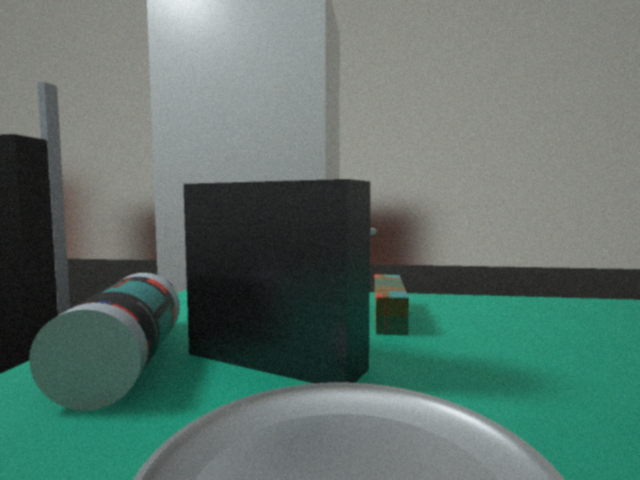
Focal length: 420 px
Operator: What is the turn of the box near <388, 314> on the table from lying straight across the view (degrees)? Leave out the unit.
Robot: 83
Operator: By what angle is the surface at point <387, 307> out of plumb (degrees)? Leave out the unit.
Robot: 0
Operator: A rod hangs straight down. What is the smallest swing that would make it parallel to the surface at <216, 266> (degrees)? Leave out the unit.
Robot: 0
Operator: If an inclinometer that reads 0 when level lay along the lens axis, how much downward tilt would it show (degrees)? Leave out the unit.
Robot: 5
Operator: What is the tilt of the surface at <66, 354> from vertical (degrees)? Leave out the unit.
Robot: 0
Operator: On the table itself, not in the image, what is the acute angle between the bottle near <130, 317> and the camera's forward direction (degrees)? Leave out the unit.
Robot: 8
